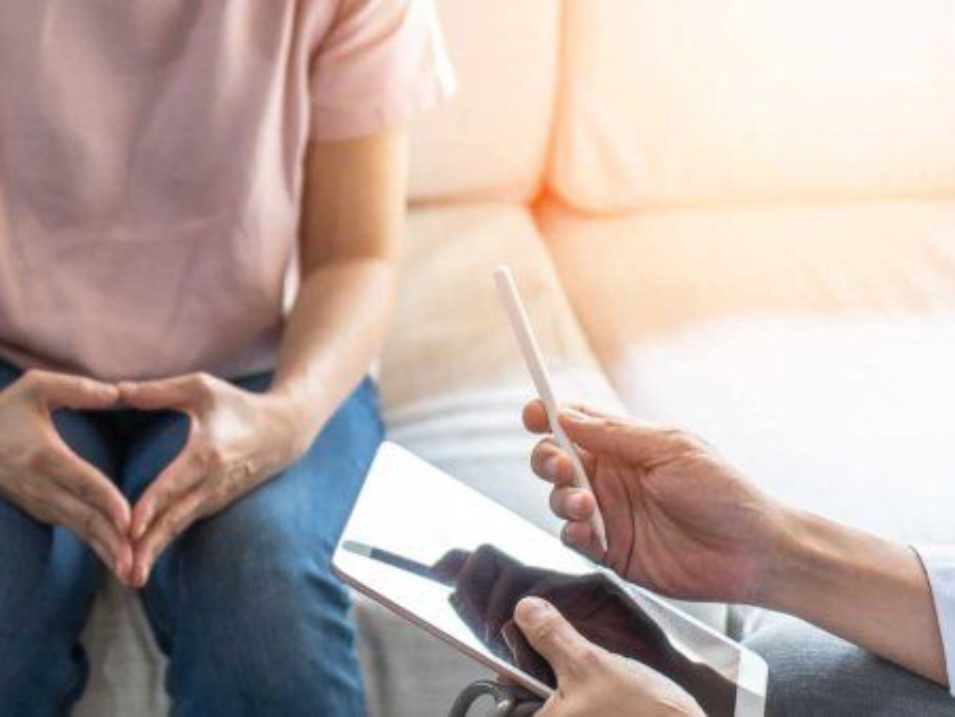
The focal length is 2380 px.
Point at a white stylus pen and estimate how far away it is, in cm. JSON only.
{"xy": [544, 387], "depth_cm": 130.1}
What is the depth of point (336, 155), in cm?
153.5
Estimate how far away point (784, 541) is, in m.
1.366
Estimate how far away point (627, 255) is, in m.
1.877
